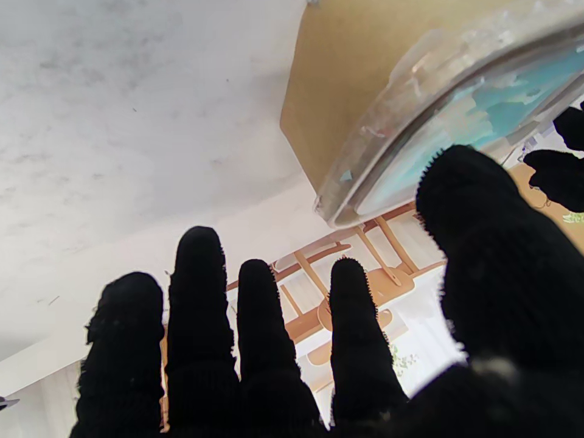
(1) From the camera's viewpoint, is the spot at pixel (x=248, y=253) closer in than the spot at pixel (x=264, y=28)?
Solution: No.
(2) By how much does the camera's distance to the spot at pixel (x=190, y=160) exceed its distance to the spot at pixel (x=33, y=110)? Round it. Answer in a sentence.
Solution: It's 6 centimeters deeper.
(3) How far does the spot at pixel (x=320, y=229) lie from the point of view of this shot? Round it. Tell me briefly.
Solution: Depth: 41 centimeters.
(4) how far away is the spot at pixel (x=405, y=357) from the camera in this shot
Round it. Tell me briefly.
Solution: About 48 centimeters.
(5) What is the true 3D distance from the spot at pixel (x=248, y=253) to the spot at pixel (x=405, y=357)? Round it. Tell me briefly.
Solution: roughly 30 centimeters
